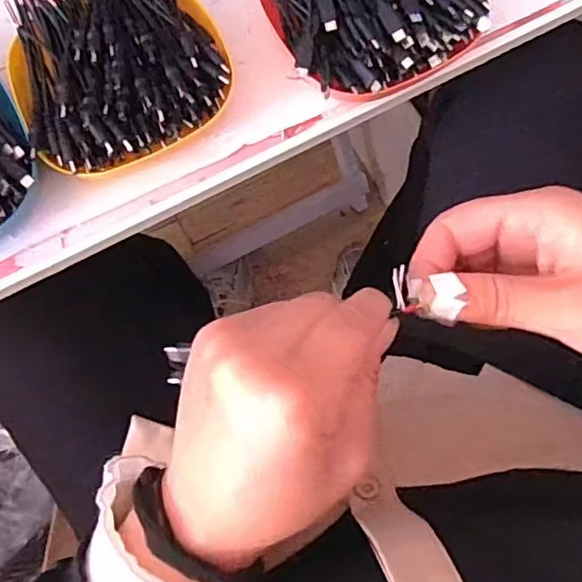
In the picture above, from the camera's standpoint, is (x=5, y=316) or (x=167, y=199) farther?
(x=5, y=316)

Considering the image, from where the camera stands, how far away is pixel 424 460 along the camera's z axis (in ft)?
1.039

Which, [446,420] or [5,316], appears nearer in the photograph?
[446,420]

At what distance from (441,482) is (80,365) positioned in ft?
1.293

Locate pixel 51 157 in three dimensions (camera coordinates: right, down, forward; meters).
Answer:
(-0.148, -0.083, 0.355)

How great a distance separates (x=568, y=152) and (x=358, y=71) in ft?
1.342

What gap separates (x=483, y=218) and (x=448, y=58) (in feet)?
0.575

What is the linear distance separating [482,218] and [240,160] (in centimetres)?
18.4

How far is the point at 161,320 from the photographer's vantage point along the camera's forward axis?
27.23 inches

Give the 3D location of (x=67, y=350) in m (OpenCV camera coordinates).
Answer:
(-0.216, 0.056, 0.569)

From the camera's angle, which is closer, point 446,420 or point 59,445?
point 446,420

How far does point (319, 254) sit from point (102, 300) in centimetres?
38.5

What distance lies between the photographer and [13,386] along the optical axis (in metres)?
0.490

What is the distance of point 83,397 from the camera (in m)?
0.570

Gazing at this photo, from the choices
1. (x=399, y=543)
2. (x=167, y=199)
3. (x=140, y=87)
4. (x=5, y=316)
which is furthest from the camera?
(x=5, y=316)

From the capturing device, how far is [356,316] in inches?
9.22

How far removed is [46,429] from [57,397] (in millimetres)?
32

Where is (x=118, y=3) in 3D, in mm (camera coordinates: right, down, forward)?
(-112, -187, 366)

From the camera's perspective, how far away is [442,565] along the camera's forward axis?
0.754 ft

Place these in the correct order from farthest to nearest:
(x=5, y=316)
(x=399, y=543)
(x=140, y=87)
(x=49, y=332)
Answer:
(x=49, y=332)
(x=5, y=316)
(x=140, y=87)
(x=399, y=543)

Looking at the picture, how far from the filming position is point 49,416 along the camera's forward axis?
52.2 cm

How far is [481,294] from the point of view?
24.5 centimetres

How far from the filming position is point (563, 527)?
267 millimetres
